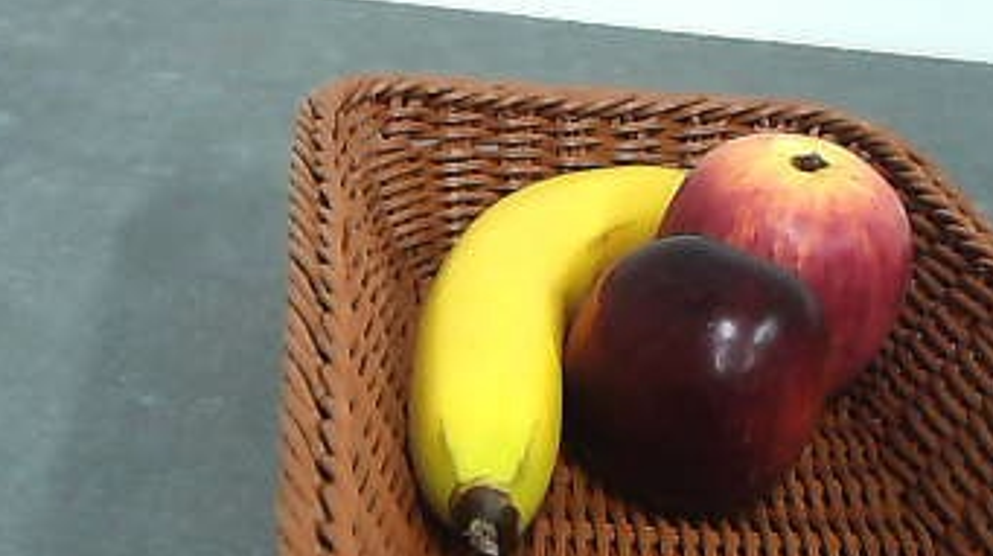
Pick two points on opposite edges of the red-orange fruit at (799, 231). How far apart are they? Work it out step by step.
Actual span ≈ 6.7 cm
Edge pixels: (713, 149), (893, 322)
Span in pixels = sqrt((893 - 713)^2 + (322 - 149)^2) = 250 px
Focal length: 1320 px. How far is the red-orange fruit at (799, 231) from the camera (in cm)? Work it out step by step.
Distance = focal length * actual span / span in pixels = 1320 * 6.7 / 250 = 35.4 cm
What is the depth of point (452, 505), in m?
0.28
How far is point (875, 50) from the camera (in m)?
0.72
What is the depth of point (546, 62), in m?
0.65
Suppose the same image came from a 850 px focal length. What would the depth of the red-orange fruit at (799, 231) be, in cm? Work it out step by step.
Distance = focal length * actual span / span in pixels = 850 * 6.7 / 250 = 22.8 cm
